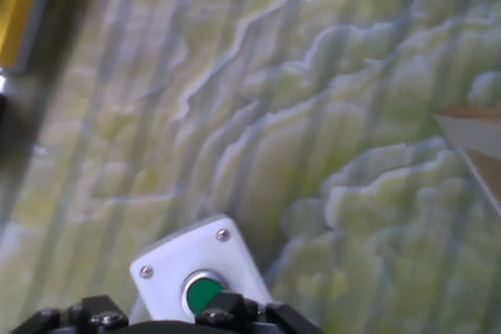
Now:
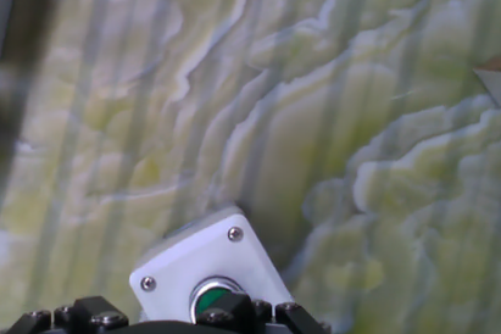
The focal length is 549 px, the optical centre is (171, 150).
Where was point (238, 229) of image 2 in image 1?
[226, 231]
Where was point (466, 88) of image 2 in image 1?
[424, 130]
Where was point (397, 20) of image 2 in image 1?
[370, 68]
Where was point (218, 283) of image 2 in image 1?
[206, 274]
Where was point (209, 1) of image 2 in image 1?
[212, 37]
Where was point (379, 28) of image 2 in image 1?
[354, 73]
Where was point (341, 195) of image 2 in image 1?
[315, 213]
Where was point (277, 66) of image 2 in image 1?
[265, 98]
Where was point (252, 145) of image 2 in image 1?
[241, 164]
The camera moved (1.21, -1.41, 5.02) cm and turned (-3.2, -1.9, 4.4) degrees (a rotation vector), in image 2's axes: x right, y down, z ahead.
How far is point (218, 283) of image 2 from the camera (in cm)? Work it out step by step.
Same point in image 1: (206, 274)
Lens distortion: small
Without the rotation = (206, 274) rotated by (3.2, 1.9, -4.4) degrees = (232, 239)
Disparity in y = 239 - 283 = -44 px
Pixels from centre = 239 - 150 = 89 px
Depth = (focal length * move down - pixels from centre * move ahead) / disparity = (549 * (-1.41) - 89 * 5.02) / (-44) = (-774.09 - 446.78) / (-44) = -1220.87 / (-44) = 27.7 cm
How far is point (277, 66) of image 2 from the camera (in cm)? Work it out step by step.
Same point in image 1: (265, 98)
Lens distortion: small
Without the rotation = (265, 98) rotated by (3.2, 1.9, -4.4) degrees = (279, 59)
Disparity in y = 59 - 66 = -7 px, too small to triangulate
Depth: about 35.3 cm
